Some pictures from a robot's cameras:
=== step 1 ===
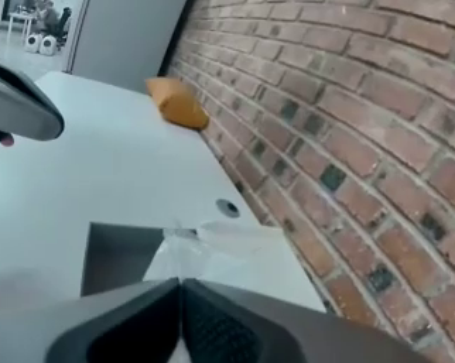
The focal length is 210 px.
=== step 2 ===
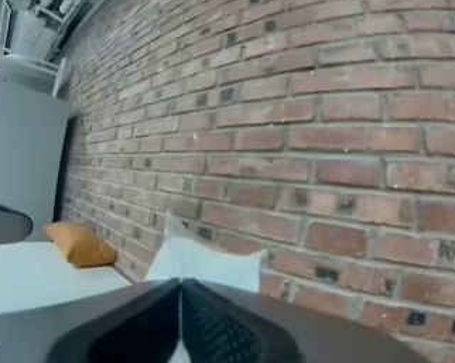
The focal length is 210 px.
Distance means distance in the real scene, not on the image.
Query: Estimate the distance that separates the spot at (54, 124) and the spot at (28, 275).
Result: about 88.6 cm
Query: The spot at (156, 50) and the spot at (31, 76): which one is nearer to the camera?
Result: the spot at (156, 50)
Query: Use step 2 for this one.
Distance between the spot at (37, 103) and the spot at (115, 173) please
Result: about 70.8 cm
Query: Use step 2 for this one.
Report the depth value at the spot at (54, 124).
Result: about 93.0 cm
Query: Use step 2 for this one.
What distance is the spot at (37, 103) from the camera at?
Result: about 82.5 cm
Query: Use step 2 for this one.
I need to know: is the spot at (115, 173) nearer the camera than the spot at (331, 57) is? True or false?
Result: false
